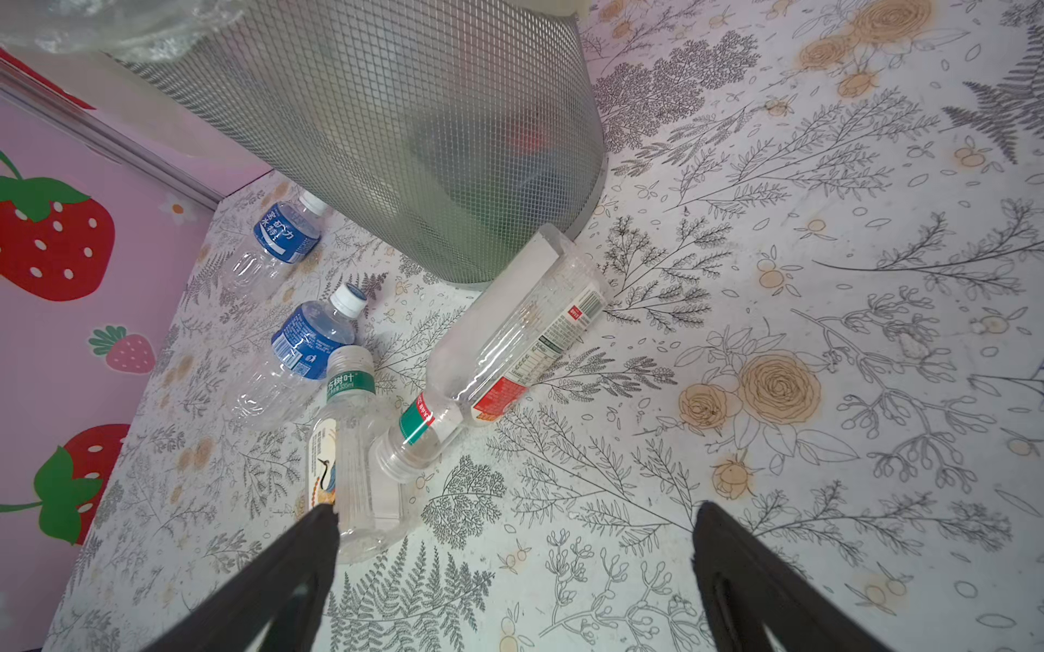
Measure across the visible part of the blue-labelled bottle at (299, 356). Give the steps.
True span ≈ 16.5 cm
Edges: (243, 423), (358, 289)
Span in pixels = √((358 − 243)² + (423 − 289)²) = 177 px
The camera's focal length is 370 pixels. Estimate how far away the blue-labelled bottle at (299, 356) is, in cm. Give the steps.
Distance = focal length × true span / span in pixels = 370 × 16.5 / 177 = 34.5 cm
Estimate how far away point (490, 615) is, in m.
0.24
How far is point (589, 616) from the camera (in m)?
0.21
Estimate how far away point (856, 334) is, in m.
0.20
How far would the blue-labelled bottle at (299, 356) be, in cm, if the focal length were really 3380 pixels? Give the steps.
Distance = focal length × true span / span in pixels = 3380 × 16.5 / 177 = 315.1 cm
